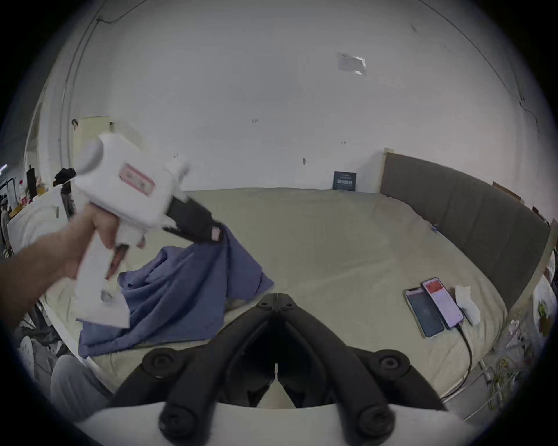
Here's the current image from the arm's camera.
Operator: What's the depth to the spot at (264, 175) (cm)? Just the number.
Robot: 112.5
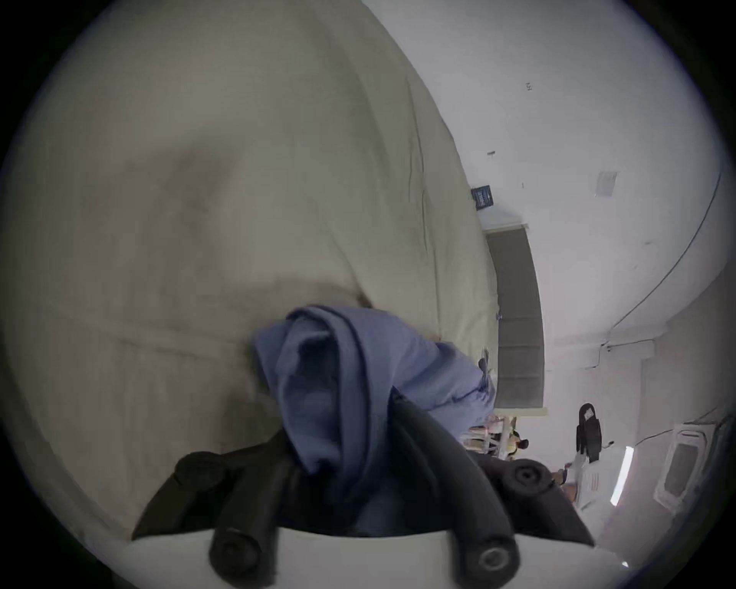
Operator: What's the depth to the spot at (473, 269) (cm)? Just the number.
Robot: 59.2
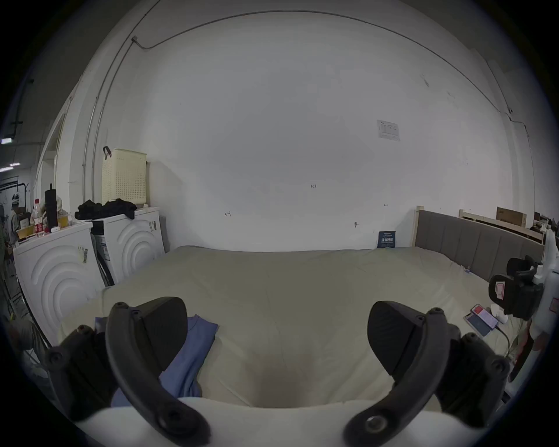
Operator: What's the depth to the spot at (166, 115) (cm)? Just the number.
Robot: 106.9
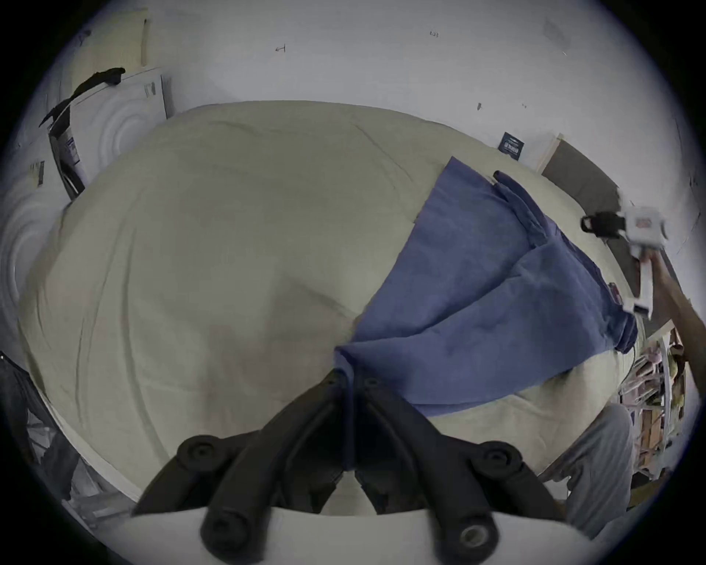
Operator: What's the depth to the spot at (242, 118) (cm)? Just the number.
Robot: 38.9
